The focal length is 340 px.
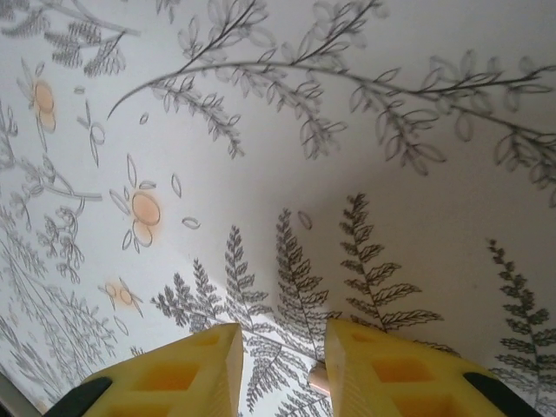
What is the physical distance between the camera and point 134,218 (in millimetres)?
118

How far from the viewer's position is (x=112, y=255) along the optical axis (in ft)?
0.427

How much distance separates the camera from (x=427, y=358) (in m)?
0.068

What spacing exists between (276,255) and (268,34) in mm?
55

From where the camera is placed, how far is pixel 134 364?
6.8 centimetres

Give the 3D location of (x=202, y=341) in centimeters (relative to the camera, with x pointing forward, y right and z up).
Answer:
(7.9, -1.8, -3.1)

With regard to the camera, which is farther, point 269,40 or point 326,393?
point 326,393

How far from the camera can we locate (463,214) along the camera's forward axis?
0.069 metres

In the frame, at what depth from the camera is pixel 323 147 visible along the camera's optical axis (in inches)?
3.09

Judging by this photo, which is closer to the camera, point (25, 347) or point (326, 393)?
point (326, 393)

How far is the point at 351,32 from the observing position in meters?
0.069

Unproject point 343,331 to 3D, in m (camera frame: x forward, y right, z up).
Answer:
(0.082, 0.015, -0.030)

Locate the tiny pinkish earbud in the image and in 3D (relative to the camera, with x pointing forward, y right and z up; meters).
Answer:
[319, 380], at (0.098, 0.011, -0.050)

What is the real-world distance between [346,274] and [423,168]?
32 mm

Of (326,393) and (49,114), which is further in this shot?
(49,114)

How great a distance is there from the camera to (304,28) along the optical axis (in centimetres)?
7.3

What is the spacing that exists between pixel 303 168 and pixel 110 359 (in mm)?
136

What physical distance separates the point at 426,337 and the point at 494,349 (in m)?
0.014
